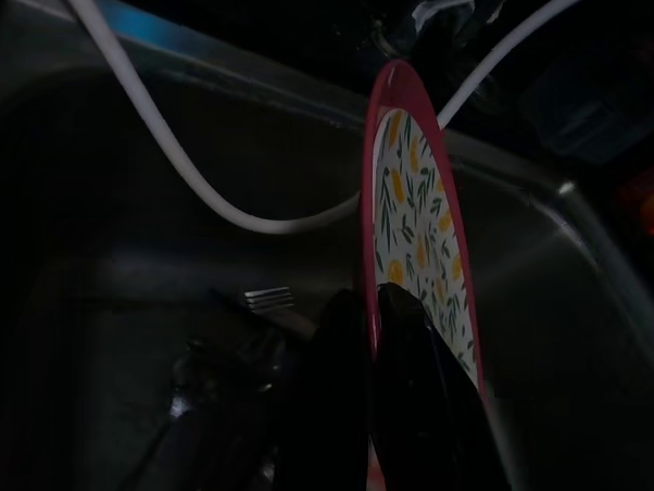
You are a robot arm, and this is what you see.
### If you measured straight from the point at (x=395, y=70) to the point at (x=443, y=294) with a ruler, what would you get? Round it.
roughly 10 cm

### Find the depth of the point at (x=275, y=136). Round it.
Estimated at 27 cm.

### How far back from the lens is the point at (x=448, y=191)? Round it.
The depth is 22 cm.

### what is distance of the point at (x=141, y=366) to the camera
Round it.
The depth is 34 cm.

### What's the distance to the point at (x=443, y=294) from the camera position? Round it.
Roughly 21 cm.

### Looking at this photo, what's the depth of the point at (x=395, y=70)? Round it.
About 16 cm from the camera.

